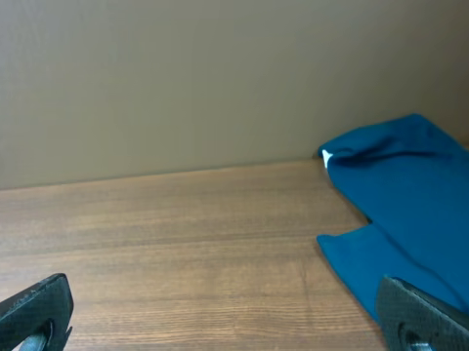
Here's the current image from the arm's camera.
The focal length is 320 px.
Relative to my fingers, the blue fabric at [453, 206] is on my right.
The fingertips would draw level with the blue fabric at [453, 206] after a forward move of 0.279 metres.
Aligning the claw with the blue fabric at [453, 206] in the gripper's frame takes 0.283 metres to the right and 0.132 metres down.
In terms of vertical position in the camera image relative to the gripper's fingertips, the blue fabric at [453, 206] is further up.
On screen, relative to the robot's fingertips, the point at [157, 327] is lower.
